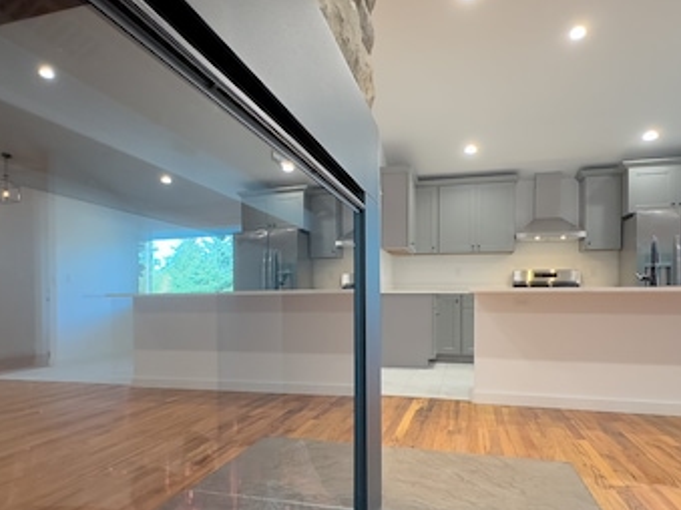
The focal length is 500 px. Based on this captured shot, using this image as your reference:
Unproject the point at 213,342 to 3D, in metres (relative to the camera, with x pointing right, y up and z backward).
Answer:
(-0.88, -0.61, -3.28)

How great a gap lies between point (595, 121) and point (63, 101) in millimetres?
4899

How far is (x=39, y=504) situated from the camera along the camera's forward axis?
147 centimetres

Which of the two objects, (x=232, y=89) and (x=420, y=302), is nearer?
(x=232, y=89)

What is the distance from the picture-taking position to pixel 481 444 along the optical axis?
110 inches

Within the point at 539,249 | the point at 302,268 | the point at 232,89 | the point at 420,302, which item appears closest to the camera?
the point at 232,89

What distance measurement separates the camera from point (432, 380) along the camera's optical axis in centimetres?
491

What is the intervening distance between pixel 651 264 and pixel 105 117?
597 cm

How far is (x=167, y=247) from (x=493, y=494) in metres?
1.65

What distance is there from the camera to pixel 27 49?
1.17 m

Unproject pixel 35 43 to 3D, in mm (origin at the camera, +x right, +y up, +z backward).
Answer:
(-675, 456, -1080)

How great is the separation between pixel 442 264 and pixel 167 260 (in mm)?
5387

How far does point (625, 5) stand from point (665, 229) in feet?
11.2

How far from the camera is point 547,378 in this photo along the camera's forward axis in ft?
13.0

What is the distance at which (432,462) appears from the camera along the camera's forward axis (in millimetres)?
2407

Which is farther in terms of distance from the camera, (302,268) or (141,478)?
(302,268)

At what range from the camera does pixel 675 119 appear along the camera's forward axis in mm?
5210

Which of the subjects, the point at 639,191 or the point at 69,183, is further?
the point at 639,191

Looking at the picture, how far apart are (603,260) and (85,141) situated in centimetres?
651

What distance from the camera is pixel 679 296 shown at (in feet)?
12.5

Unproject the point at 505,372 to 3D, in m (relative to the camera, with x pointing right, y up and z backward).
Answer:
(1.23, -0.94, -4.00)

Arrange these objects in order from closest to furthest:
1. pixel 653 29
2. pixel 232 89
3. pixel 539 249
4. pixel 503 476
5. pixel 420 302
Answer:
1. pixel 232 89
2. pixel 503 476
3. pixel 653 29
4. pixel 420 302
5. pixel 539 249

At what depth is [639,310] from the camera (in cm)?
387
